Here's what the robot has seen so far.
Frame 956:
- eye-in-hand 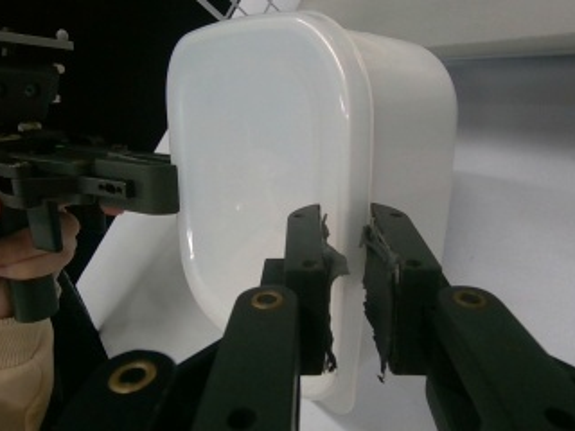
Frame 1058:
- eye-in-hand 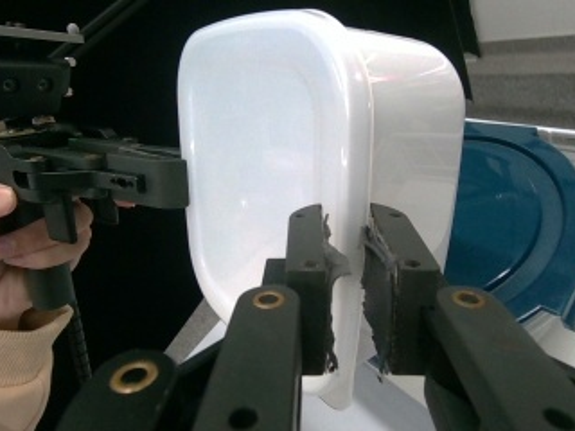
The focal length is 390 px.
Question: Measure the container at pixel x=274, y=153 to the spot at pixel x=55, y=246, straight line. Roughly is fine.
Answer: 18 cm

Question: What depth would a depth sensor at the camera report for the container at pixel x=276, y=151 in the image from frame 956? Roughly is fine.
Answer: 14 cm

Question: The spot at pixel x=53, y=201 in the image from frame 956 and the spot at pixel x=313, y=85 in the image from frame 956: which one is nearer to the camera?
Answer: the spot at pixel x=313, y=85 in the image from frame 956

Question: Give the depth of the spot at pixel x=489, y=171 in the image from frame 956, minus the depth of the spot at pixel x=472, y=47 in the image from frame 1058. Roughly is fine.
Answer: -173 cm

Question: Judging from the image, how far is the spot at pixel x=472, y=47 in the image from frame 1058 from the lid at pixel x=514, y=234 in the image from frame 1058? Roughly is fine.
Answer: 209 cm

